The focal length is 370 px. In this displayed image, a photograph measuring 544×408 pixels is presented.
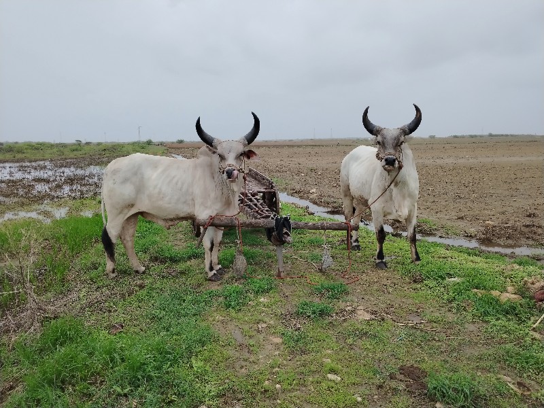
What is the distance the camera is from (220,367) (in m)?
3.65

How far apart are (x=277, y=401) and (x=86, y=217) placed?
27.6 ft

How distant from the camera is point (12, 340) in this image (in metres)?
4.23

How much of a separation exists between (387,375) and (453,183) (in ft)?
44.7

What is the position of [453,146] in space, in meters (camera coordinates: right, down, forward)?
(20.91, -6.63, 43.16)

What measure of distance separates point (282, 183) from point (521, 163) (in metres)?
14.1

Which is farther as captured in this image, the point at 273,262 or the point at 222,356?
the point at 273,262

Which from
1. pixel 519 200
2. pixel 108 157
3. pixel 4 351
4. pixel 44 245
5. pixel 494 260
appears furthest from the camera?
pixel 108 157

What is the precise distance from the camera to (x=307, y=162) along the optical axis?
95.6 ft

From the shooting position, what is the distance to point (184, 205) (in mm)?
5887

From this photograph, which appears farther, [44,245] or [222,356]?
[44,245]

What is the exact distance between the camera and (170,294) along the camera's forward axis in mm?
5328

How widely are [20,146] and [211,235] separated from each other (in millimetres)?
49885

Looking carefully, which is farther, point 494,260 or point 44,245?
point 44,245

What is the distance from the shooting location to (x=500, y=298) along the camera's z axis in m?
4.75

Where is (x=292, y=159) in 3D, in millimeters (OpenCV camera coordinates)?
(1800, -3866, 32469)

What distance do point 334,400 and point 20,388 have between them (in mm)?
2910

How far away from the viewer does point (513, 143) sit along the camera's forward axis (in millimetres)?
47906

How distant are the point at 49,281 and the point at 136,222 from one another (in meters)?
1.63

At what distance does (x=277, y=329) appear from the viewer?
433cm

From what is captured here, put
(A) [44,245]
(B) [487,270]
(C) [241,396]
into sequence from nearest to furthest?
1. (C) [241,396]
2. (B) [487,270]
3. (A) [44,245]

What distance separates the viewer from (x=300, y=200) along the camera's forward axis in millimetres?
14156

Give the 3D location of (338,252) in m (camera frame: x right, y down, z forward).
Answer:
(1.26, 0.93, 7.14)
